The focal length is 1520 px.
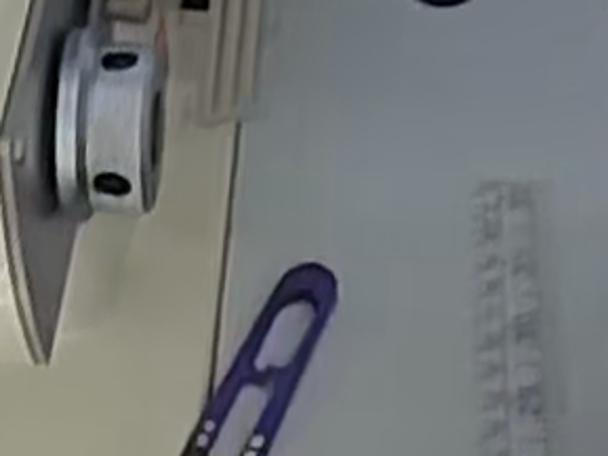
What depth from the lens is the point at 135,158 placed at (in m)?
0.299

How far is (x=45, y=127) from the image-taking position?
0.300m

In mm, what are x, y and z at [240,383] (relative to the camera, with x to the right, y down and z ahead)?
(-18, 44, 431)

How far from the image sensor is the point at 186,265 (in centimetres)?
47.8

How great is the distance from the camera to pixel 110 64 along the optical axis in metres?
0.301

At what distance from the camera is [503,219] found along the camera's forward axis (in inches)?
18.84

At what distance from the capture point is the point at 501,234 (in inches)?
18.75

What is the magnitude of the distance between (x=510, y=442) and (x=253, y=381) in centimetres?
7.4

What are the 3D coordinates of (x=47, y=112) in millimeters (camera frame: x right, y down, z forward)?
(-50, -23, 299)

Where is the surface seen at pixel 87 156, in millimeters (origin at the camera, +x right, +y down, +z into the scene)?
(-43, -14, 300)

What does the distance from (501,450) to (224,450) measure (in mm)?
77

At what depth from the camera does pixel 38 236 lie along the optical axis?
0.309 meters

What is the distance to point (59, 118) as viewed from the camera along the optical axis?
0.298 meters

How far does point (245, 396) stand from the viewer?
428mm

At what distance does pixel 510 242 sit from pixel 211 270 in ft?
0.306

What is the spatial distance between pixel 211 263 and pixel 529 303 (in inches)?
3.94
